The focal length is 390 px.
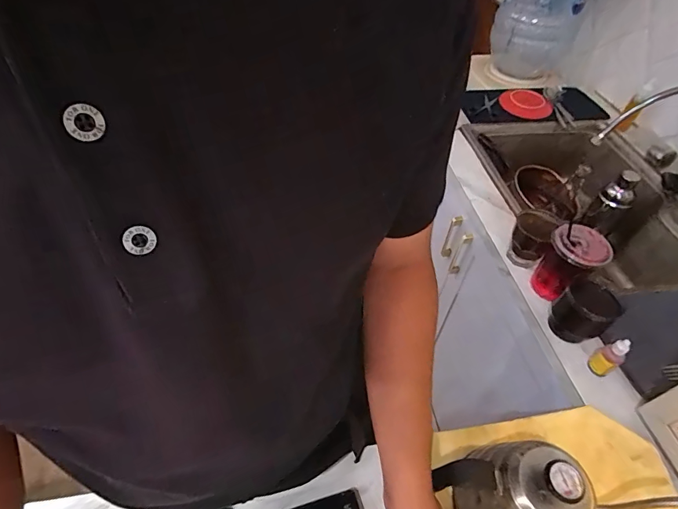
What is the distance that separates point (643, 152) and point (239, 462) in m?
1.114

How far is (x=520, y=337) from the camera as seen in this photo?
28.18 inches

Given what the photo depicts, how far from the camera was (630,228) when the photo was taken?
0.905 metres

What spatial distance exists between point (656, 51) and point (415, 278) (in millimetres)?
1067

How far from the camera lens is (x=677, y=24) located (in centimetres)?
92.6

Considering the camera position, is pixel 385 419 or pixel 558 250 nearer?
pixel 385 419

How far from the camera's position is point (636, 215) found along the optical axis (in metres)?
0.900

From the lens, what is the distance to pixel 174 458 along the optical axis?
0.275m

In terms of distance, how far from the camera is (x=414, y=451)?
359mm

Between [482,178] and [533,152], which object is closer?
[482,178]

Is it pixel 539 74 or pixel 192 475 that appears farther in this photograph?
pixel 539 74

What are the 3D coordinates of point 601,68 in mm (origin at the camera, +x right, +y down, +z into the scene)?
(740, -524, 1100)

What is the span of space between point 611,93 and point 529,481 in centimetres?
110.9

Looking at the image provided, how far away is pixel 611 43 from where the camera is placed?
1071 mm

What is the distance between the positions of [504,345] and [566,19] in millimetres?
888

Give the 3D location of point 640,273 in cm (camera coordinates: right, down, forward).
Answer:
(67.1, 4.2, 87.1)

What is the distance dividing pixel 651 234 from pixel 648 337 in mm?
371

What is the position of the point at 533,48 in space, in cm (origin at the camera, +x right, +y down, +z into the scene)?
(57.9, -61.2, 116.0)

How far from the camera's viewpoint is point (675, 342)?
0.609 metres

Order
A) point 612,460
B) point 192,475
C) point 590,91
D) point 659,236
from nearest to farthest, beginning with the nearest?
point 192,475
point 612,460
point 659,236
point 590,91

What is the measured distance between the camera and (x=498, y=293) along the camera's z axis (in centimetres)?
77.6

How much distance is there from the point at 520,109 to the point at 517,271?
22.57 inches

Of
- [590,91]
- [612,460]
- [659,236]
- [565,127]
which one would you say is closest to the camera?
[612,460]
